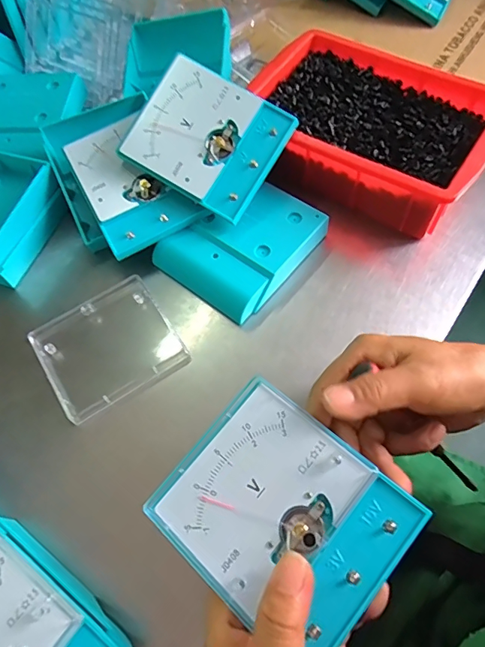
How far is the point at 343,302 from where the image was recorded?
35.6cm

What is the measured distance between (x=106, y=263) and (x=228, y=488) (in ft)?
0.75

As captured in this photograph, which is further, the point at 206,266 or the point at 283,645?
the point at 206,266

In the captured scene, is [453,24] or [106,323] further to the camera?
[453,24]

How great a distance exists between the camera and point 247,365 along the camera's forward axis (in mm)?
340

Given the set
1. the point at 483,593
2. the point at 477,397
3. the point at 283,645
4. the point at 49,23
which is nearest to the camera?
the point at 283,645

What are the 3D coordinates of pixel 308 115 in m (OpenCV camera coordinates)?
(0.059, -0.186, 0.401)

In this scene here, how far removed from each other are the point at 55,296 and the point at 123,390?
0.11m

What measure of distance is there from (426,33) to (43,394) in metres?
0.53

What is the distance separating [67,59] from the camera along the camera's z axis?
0.51 m

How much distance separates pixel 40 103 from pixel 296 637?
47.8 centimetres

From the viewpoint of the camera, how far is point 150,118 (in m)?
0.36

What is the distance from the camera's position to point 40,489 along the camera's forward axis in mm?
304

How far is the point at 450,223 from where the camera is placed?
0.39 metres

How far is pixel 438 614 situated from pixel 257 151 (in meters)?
0.37

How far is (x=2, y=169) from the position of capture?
41.2cm

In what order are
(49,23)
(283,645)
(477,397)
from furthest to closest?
(49,23), (477,397), (283,645)

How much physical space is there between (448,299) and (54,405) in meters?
0.31

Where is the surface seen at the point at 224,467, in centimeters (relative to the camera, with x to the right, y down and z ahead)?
(-1.0, 8.0, 25.0)

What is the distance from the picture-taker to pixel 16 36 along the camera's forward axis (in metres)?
0.47

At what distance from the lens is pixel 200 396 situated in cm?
33.4

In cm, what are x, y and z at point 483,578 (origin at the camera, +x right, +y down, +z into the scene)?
(17.3, 18.4, 32.4)

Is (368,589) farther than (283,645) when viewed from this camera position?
Yes
